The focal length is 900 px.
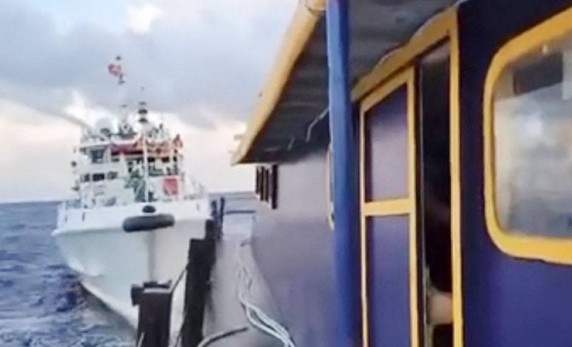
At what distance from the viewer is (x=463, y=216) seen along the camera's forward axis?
2.74 meters

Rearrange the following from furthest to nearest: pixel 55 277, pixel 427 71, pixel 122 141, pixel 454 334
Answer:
pixel 55 277, pixel 122 141, pixel 427 71, pixel 454 334

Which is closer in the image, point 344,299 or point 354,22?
point 344,299

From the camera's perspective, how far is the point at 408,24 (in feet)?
10.2

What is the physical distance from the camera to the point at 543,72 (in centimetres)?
223

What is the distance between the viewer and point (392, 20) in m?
3.03

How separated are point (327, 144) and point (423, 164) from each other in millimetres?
2859

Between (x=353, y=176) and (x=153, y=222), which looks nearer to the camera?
(x=353, y=176)

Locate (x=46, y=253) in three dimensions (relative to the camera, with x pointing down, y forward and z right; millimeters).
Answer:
(4872, 54622, -14532)

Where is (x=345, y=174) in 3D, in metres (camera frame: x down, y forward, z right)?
(0.00, 2.30, 0.15)

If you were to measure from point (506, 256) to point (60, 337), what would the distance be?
21.5 m

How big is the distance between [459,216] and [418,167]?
601 millimetres

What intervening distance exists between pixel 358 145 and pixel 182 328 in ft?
14.6

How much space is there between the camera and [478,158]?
2.63m

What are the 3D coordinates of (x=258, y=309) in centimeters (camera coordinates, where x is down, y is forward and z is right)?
(149, 989, -30)

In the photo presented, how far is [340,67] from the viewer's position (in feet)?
7.60

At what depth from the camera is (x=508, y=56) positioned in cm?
241

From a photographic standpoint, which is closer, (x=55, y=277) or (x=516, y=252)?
(x=516, y=252)

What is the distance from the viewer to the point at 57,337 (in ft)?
73.7

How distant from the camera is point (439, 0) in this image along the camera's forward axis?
2.76 metres

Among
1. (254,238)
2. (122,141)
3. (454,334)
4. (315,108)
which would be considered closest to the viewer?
(454,334)

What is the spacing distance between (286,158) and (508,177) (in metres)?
7.97

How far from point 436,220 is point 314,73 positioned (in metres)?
0.87
